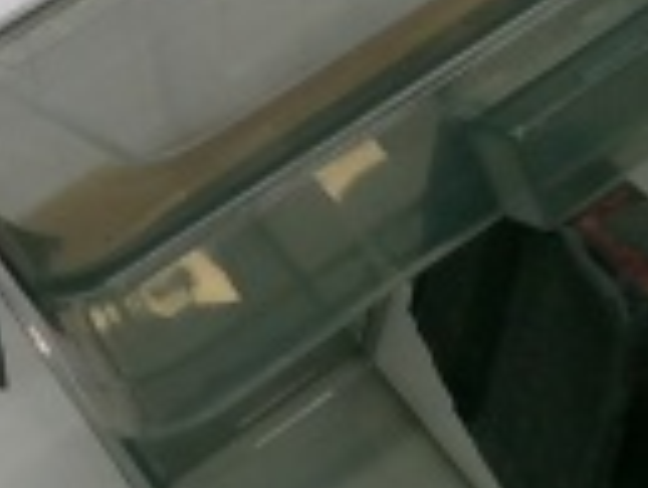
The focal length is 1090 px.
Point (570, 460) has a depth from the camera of nine centimetres.
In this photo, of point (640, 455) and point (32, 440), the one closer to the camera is point (640, 455).
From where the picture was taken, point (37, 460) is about twenty centimetres away.
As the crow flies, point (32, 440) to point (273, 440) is five centimetres.
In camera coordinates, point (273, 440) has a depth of twenty-one centimetres.
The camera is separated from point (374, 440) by twenty-one centimetres.
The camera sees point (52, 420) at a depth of twenty-one centimetres.
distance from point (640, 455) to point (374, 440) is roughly thirteen centimetres
